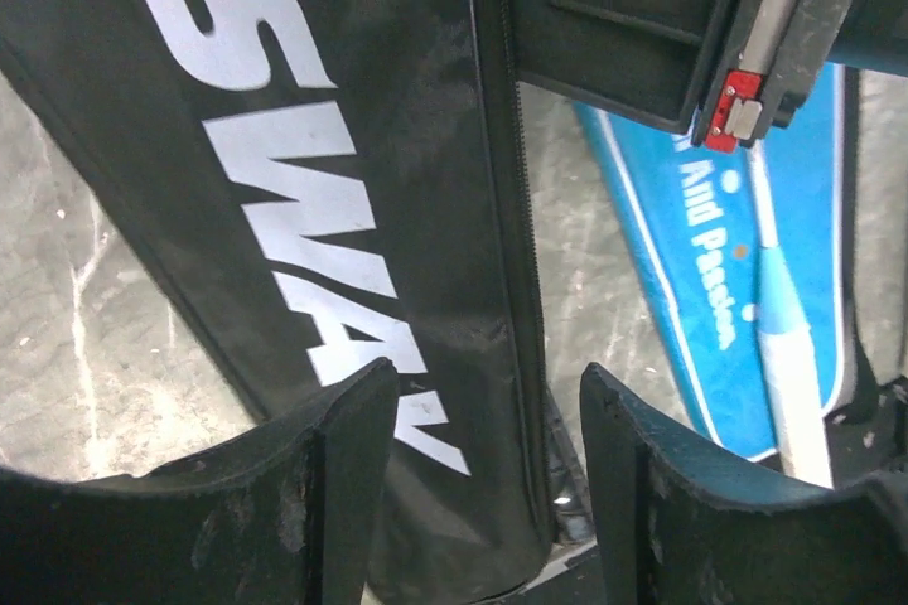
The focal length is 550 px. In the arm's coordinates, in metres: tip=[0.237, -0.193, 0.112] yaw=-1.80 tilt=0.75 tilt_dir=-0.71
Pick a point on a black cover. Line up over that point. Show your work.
Black cover: pixel (353, 252)
Spot straight below the gripper: (411, 302)
Gap right in the picture ~ -0.021 m
Gap up in the picture ~ 0.022 m
Picture right, in the arm's axes = (cos(yaw), sin(yaw)) = (cos(-1.80), sin(-1.80)) = (-0.227, -0.974)
Picture up, in the arm's axes = (-sin(yaw), cos(yaw)) = (0.974, -0.227)
Move = gap right * picture right + gap up * picture up = -0.021 * (-0.227, -0.974) + 0.022 * (0.974, -0.227) = (0.026, 0.015) m
New position = tip + move = (0.237, -0.193) + (0.026, 0.015) = (0.263, -0.178) m
Distance to move = sqrt(0.026**2 + 0.015**2) = 0.030 m
Lined up before the move (within 0.02 m)? 0.030 >= 0.02, so no
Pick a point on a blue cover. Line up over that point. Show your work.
Blue cover: pixel (682, 252)
Spot straight below the gripper: (411, 302)
Gap right in the picture ~ 0.140 m
Gap up in the picture ~ 0.015 m
Picture right, in the arm's axes = (cos(yaw), sin(yaw)) = (cos(-1.80), sin(-1.80)) = (-0.227, -0.974)
Picture up, in the arm's axes = (-sin(yaw), cos(yaw)) = (0.974, -0.227)
Move = gap right * picture right + gap up * picture up = 0.140 * (-0.227, -0.974) + 0.015 * (0.974, -0.227) = (-0.017, -0.140) m
New position = tip + move = (0.237, -0.193) + (-0.017, -0.140) = (0.220, -0.333) m
Distance to move = sqrt((-0.017)**2 + (-0.140)**2) = 0.141 m
Lined up before the move (within 0.02 m)? 0.141 >= 0.02, so no
